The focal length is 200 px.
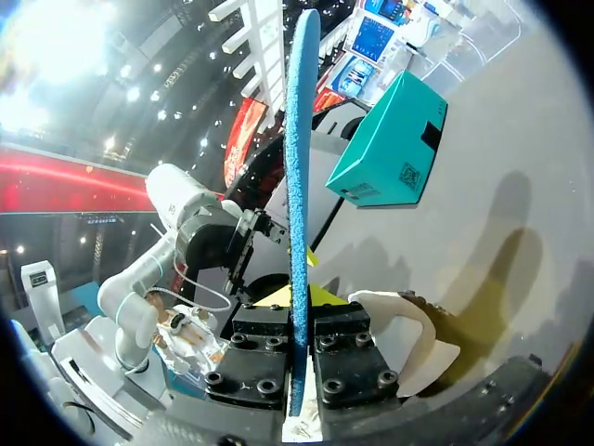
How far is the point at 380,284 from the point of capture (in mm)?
312

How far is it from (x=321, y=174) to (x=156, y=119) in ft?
16.984

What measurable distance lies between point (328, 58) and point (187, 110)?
6021mm

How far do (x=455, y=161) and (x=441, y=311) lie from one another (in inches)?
10.04

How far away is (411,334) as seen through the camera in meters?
0.115

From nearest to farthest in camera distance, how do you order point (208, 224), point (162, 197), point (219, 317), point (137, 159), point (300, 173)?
point (300, 173) → point (208, 224) → point (162, 197) → point (219, 317) → point (137, 159)

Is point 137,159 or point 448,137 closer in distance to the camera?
point 448,137

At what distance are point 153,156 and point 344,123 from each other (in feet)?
18.069

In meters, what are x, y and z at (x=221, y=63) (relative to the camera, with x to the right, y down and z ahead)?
(-2.583, -5.007, 4.732)

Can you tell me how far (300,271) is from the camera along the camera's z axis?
78 mm

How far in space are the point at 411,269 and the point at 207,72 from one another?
7019 mm

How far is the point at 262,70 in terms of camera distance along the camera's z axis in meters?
5.962

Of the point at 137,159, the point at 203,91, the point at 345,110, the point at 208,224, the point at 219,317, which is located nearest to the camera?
the point at 208,224

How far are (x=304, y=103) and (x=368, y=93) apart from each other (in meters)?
7.653

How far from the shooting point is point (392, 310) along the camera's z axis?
0.421 ft

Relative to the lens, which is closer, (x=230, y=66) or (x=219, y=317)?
(x=219, y=317)

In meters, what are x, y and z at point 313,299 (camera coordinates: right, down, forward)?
(0.007, 0.043, 0.094)

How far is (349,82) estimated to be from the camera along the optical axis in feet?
20.648

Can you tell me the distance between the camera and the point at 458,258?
0.174 meters

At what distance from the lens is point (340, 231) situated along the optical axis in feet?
2.445

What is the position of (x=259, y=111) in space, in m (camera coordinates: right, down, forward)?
(-1.431, -3.725, 6.294)

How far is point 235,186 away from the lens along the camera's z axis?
8.640 feet
